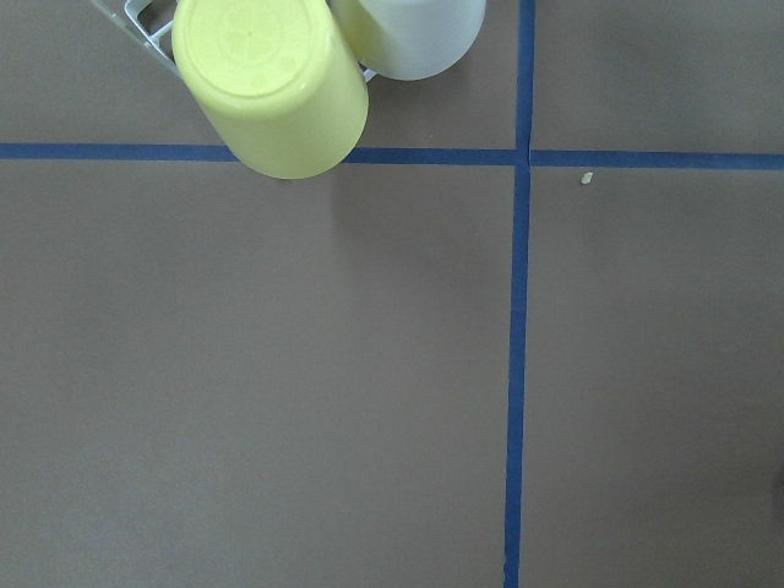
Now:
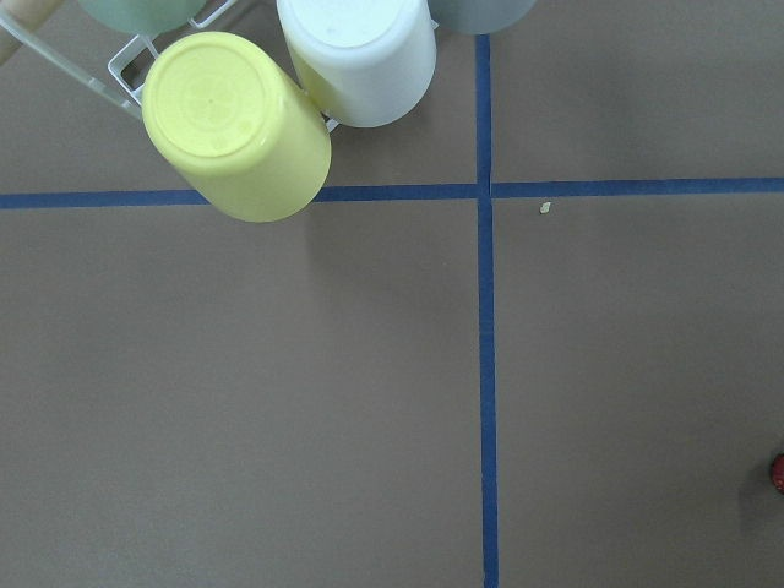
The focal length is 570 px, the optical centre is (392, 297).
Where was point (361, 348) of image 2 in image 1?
[386, 320]
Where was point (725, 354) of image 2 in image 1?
[768, 340]
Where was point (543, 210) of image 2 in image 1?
[584, 180]
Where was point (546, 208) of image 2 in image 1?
[588, 179]
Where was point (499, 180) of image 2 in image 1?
[539, 147]
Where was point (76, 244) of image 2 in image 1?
[86, 199]
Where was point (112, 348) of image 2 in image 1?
[121, 311]
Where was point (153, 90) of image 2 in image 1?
[187, 17]
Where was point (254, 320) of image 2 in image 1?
[273, 286]
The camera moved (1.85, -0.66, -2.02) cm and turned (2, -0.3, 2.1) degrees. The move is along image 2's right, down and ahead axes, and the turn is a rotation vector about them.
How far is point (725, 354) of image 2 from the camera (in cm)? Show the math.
In image 1: (768, 340)
Lens distortion: small
Without the rotation = (768, 340) rotated by (-2, 0.3, -2.1) degrees = (775, 346)
Parallax in x = 775 - 725 = 50 px
Pixels from centre = 775 - 392 = 383 px
Depth = (focal length * move right - pixels from centre * move ahead) / parallax = (570 * 1.85 - 383 * (-2.02)) / 50 = (1054.5 - (-773.66)) / 50 = 1828.16 / 50 = 36.6 cm
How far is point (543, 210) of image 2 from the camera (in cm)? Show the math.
In image 1: (584, 180)
Lens distortion: small
Without the rotation = (584, 180) rotated by (-2, 0.3, -2.1) degrees = (582, 193)
Parallax in x = 582 - 543 = 39 px
Pixels from centre = 582 - 392 = 190 px
Depth = (focal length * move right - pixels from centre * move ahead) / parallax = (570 * 1.85 - 190 * (-2.02)) / 39 = (1054.5 - (-383.8)) / 39 = 1438.3 / 39 = 36.9 cm
